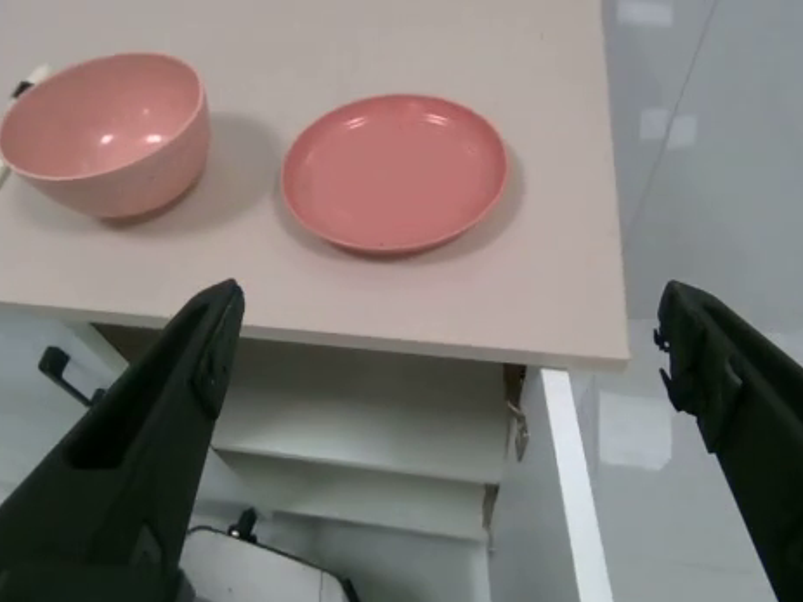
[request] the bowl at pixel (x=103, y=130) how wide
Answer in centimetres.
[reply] Roughly 14.6 cm.
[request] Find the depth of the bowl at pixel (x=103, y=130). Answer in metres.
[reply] It's about 0.455 m away.
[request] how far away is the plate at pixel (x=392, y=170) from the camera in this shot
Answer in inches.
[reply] About 17.3 in.
